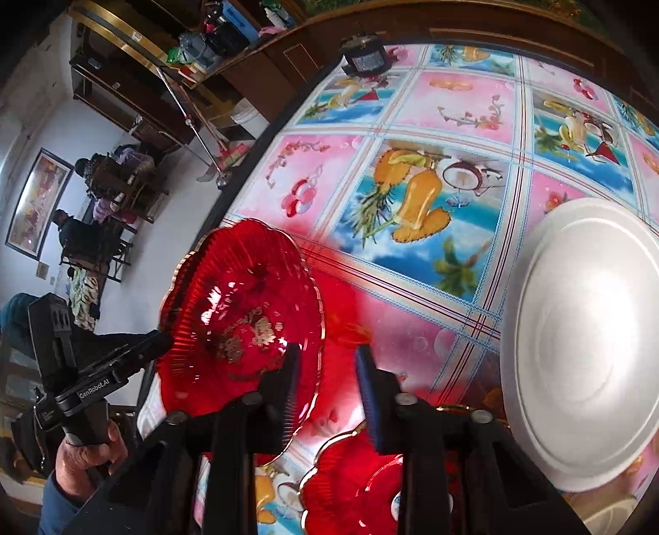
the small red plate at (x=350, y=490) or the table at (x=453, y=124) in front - The small red plate
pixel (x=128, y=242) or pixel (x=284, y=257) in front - Pixel (x=284, y=257)
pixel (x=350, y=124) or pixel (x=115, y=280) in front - Pixel (x=350, y=124)
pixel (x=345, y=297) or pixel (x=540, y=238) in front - Pixel (x=540, y=238)
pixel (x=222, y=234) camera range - 21.7 cm
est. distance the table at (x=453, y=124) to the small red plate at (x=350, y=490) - 32.6 cm
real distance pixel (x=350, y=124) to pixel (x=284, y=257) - 17.8 cm
